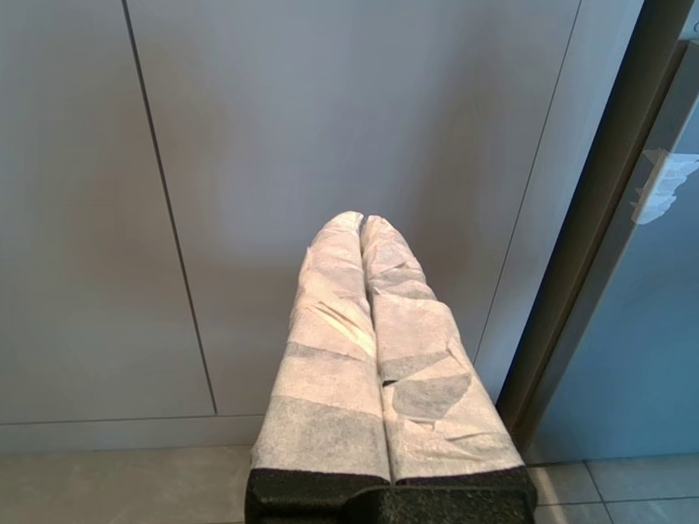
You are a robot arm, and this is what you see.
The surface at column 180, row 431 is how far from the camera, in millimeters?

About 980 mm

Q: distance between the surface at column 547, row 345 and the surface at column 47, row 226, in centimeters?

About 75.5 cm

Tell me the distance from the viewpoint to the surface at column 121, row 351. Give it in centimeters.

About 81.4 cm

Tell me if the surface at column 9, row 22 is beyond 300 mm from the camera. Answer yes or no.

Yes

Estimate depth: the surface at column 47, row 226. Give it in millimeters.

About 640 mm

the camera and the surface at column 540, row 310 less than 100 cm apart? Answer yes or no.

Yes

